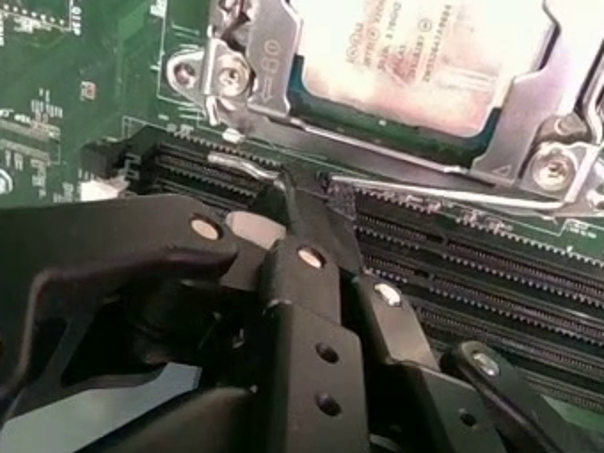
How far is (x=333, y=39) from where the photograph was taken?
14.1cm

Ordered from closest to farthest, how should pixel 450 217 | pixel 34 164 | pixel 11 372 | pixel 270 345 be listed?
pixel 11 372
pixel 270 345
pixel 450 217
pixel 34 164

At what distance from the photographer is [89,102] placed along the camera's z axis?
17.2 centimetres

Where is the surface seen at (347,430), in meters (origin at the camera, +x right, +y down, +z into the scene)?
(0.005, 0.023, 0.080)

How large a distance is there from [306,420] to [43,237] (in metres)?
0.04

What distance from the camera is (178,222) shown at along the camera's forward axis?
0.354ft

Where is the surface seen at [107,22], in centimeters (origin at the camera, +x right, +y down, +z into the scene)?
(-4.5, -4.7, 16.1)

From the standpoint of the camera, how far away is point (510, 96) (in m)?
0.14

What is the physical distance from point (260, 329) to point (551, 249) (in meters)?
0.09

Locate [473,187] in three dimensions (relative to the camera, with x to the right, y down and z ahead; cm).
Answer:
(3.7, -0.8, 15.4)

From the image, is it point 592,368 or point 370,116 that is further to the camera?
point 592,368

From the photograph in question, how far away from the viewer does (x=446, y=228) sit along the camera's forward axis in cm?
16.1

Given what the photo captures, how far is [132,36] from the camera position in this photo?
0.527 ft

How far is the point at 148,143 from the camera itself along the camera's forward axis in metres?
0.17

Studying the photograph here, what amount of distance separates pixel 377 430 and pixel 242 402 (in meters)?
0.02

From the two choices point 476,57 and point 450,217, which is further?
point 450,217

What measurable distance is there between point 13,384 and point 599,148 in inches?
4.62

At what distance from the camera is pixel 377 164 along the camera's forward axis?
0.518 feet

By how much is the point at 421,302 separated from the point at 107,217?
9.5cm

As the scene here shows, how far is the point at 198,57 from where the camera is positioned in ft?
0.52

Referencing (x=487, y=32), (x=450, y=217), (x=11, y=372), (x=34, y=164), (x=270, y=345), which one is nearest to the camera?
(x=11, y=372)

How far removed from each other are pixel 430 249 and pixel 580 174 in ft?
0.12

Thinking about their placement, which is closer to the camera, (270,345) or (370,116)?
(270,345)
